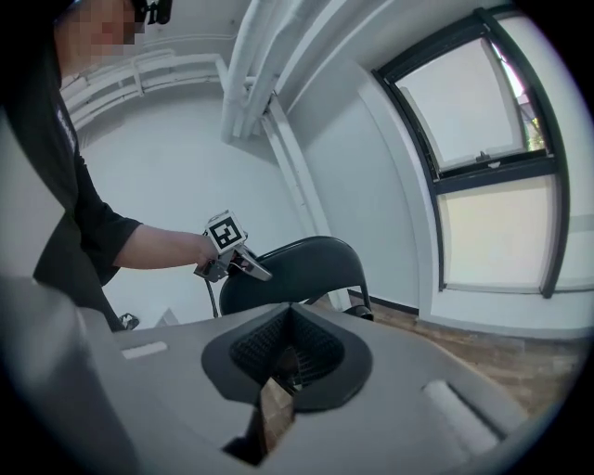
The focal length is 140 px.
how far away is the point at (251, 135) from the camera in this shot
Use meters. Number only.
1.306
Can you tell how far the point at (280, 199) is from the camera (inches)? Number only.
56.7
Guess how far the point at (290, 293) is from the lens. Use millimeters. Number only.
370
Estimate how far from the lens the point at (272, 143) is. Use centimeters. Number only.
112.0
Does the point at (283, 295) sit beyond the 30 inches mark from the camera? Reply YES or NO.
NO
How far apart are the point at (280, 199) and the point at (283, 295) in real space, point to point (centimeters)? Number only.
120.7
